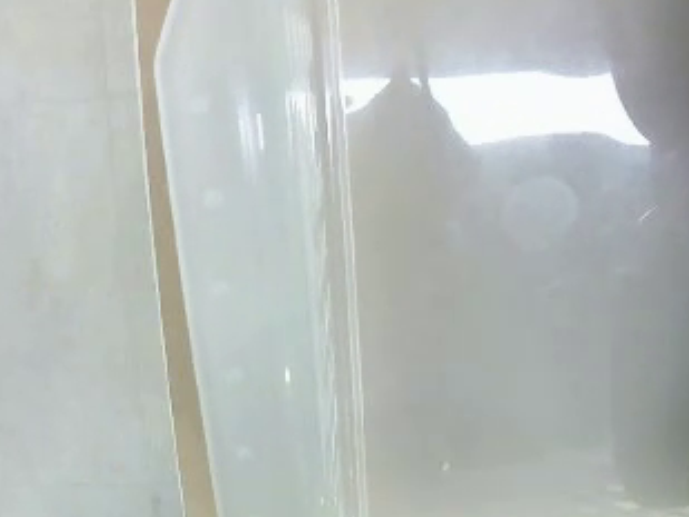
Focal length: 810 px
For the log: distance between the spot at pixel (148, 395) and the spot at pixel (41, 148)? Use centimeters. About 38.3 cm.
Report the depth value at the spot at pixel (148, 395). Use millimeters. About 1127 mm.
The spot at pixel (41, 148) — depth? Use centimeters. About 103.1 cm.
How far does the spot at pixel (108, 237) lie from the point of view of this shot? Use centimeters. About 106.2 cm.
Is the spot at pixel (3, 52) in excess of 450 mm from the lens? Yes.
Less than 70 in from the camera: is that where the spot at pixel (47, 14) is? Yes.
